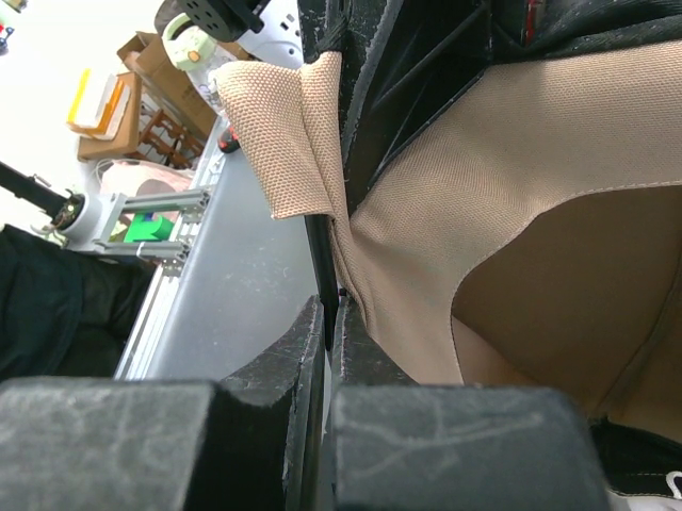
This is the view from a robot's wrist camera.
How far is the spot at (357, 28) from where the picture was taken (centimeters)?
approximately 10.8 centimeters

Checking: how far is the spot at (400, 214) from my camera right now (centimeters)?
approximately 14.3 centimeters

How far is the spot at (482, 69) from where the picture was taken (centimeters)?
approximately 14.2 centimeters

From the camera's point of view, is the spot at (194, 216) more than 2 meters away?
no

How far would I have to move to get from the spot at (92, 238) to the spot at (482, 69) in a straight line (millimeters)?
approximately 1007 millimeters

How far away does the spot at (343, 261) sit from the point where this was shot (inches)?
approximately 4.9 inches

